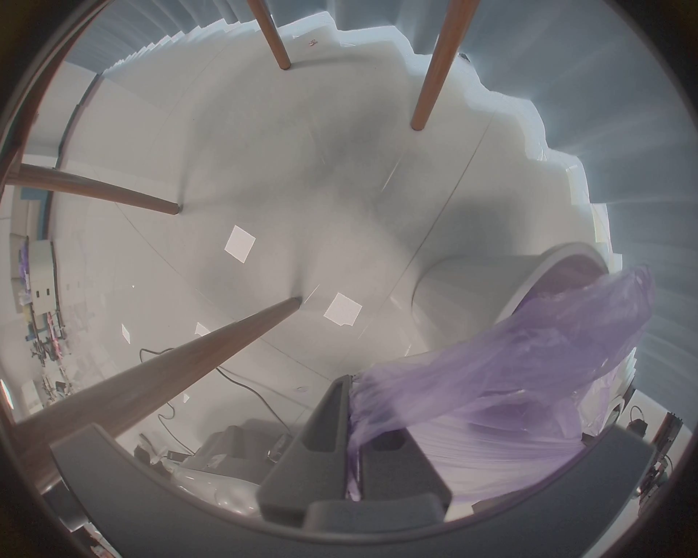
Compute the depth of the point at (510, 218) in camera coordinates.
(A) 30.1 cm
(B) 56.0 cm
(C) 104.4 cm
A

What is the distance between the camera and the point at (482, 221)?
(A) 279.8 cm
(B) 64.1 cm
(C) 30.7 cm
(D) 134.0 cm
C

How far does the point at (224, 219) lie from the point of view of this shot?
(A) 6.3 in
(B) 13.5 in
B

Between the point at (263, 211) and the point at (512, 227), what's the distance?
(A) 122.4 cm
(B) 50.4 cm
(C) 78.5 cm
B

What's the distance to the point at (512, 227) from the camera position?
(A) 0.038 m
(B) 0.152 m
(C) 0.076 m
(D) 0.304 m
D

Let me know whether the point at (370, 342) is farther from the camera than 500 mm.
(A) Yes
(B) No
B

